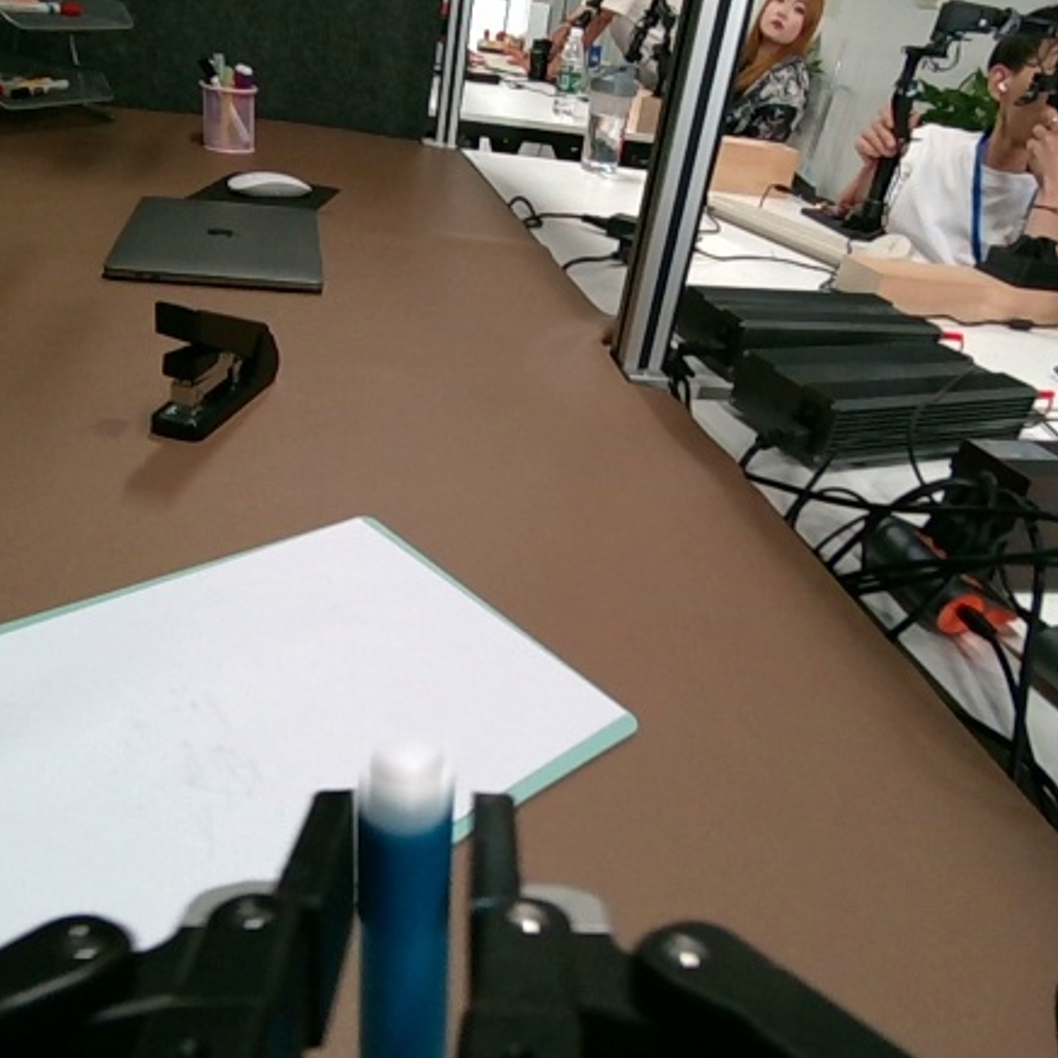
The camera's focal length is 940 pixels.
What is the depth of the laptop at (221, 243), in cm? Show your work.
True size ≈ 21.1 cm
Edge pixels: (120, 236), (320, 250)
Size in pixels = √((320 − 120)² + (250 − 236)²) = 200 px
Depth = focal length × true size / size in pixels = 940 × 21.1 / 200 = 99.2 cm
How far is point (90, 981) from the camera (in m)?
0.104
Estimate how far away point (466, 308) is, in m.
0.961
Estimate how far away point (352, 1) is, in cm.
178.3
